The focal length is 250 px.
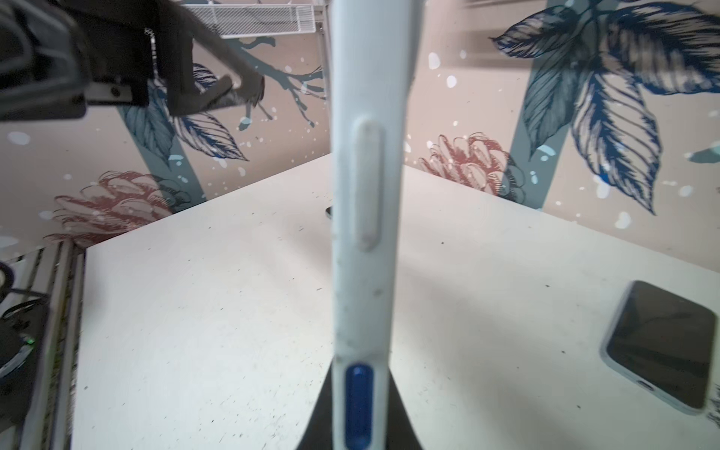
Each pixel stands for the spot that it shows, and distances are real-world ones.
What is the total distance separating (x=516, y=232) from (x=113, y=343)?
637 millimetres

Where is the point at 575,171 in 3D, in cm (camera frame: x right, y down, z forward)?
(38.4, -8.2, 44.7)

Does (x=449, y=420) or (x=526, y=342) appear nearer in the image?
(x=449, y=420)

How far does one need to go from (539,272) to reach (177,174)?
31.21 inches

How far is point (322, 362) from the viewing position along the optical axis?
29.5 cm

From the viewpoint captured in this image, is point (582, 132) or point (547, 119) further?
point (547, 119)

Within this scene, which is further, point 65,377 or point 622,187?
point 622,187

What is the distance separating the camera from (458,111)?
56.6 cm

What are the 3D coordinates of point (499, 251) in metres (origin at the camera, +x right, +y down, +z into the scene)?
(0.231, 0.048, 0.417)

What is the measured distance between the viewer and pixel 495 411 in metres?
0.246

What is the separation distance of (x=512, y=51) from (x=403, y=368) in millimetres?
523

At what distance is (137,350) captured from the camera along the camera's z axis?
32.7 cm

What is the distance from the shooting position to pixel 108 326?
1.188ft

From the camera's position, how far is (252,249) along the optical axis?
47.3cm

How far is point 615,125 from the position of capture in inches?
15.39

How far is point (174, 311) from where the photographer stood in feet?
1.224

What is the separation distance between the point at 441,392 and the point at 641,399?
0.619 ft

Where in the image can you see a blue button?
(358, 405)
